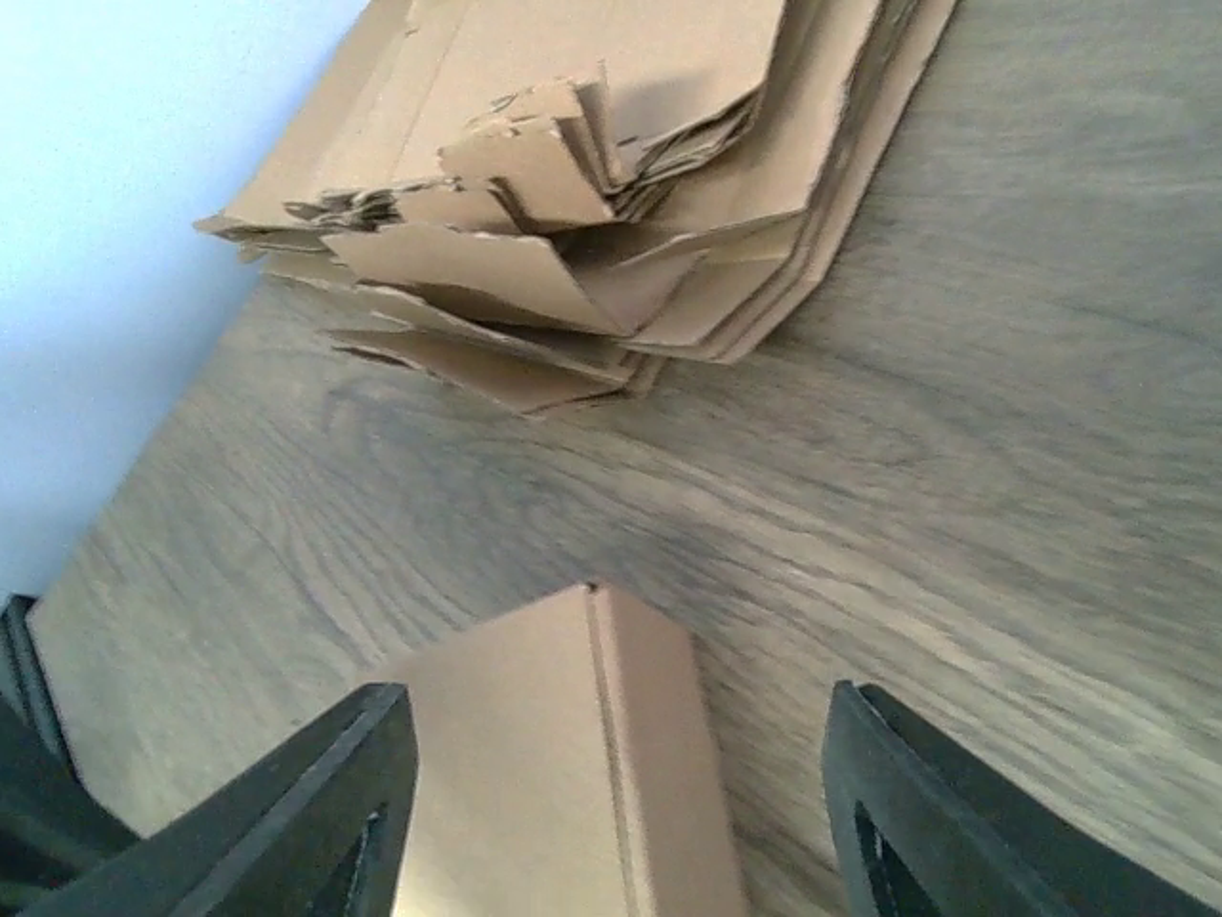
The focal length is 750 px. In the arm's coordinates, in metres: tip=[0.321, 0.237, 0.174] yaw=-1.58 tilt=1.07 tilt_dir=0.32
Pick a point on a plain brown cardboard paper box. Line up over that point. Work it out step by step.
Plain brown cardboard paper box: pixel (569, 801)
Spot straight below the gripper: (908, 827)
Gap right in the image ≈ -0.076 m
Gap up in the image ≈ 0.005 m
Image right, in the arm's axes = (cos(yaw), sin(yaw)) = (cos(-1.58), sin(-1.58)) = (-0.009, -1.000)
Image up, in the arm's axes = (-sin(yaw), cos(yaw)) = (1.000, -0.009)
Move = gap right × image right + gap up × image up = -0.076 × (-0.009, -1.000) + 0.005 × (1.000, -0.009) = (0.006, 0.076) m
New position = tip + move = (0.321, 0.237) + (0.006, 0.076) = (0.327, 0.313) m
Distance to move = √(0.006² + 0.076²) = 0.076 m
Already lined up (within 0.02 m)? 0.076 ≥ 0.02, so no
